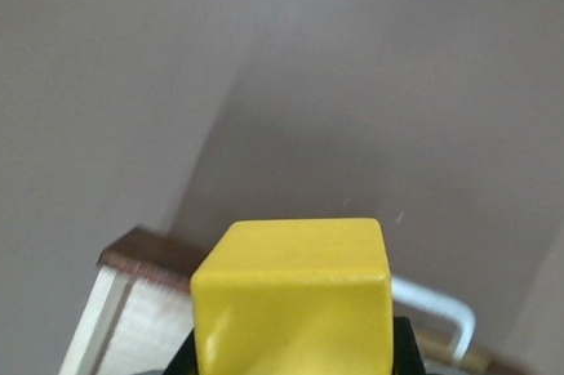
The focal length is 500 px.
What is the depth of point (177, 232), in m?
0.455
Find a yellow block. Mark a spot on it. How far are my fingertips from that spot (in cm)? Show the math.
Where the fingertips would meet: at (303, 340), depth: about 16.4 cm
Yellow block: at (291, 293), depth: about 11.9 cm
Forward = object depth - fingertip depth = 11.9 - 16.4 = -4.5 cm
Right of the fingertips: about 0.0 cm
Down from the fingertips: about -2.8 cm
Total distance = sqrt(forward^2 + right^2 + down^2) = sqrt((-4.5)^2 + 0.0^2 + (-2.8)^2) = 5.3 cm
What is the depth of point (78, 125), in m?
0.435
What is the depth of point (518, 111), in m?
0.473
